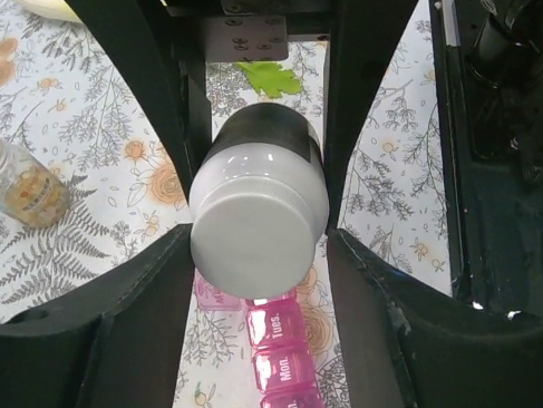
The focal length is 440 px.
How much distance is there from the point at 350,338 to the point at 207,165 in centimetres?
7.5

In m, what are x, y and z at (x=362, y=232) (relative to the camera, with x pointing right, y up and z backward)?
(0.074, -0.023, -0.356)

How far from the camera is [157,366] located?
9.8 cm

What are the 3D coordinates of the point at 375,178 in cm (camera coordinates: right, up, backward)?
(8.8, 2.2, -37.4)

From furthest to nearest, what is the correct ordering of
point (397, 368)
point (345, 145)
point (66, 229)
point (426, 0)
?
point (426, 0)
point (66, 229)
point (345, 145)
point (397, 368)

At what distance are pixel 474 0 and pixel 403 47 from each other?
0.093m

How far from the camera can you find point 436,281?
33.4 cm

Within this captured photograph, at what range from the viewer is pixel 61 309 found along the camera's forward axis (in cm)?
7.8

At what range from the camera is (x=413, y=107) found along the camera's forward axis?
399mm

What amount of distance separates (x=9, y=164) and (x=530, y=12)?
392mm

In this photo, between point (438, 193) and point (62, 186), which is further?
point (62, 186)

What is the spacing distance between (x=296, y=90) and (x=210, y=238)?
1.027 ft

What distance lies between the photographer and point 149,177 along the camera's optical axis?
0.398 meters

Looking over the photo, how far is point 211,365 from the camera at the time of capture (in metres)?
0.326

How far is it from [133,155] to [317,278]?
0.678ft

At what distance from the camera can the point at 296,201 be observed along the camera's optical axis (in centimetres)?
13.2

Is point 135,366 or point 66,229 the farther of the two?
point 66,229

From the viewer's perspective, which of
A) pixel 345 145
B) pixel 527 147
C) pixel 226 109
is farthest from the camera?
pixel 226 109

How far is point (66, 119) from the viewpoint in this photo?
43.7 cm

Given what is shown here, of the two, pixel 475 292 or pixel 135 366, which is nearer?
pixel 135 366

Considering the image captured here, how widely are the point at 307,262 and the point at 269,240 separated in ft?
0.046

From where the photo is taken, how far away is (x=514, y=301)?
12.76 inches

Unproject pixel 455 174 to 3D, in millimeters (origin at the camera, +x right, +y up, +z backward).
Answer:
(155, 25, -368)
